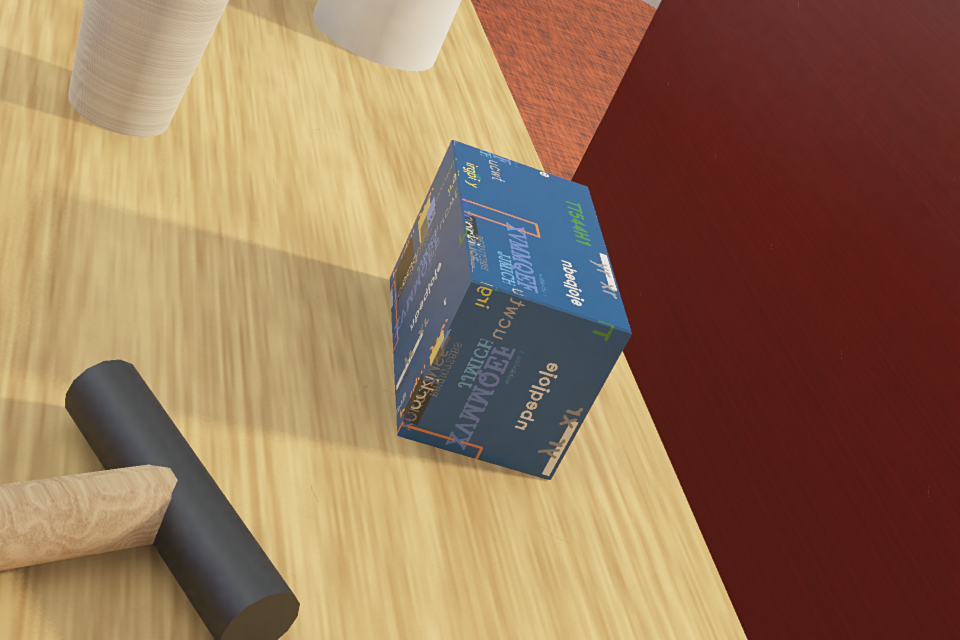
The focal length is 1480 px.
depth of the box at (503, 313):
21.4 in.
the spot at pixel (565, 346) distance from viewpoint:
21.8 in.
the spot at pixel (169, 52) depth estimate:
26.0 in.
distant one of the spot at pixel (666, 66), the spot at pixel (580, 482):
The spot at pixel (666, 66).
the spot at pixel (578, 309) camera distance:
21.7 in.
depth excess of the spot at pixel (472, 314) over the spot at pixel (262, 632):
4.0 in.
